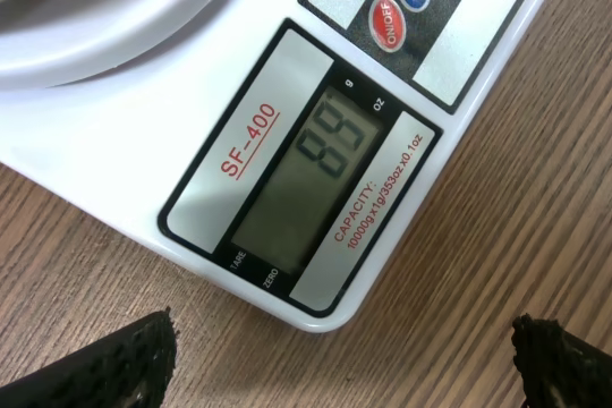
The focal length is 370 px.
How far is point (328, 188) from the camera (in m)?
0.106
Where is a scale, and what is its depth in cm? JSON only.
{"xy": [254, 147], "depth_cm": 10.1}
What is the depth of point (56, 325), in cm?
11.7
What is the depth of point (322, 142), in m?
0.105
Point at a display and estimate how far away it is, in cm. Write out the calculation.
Location: (281, 230)
Endpoints: (262, 260), (357, 107)
Span in pixels = √((357 - 262)² + (260 - 107)²) = 180 px
True span ≈ 5.1 cm
Depth = focal length × true span / span in pixels = 370 × 5.1 / 180 = 10.5 cm
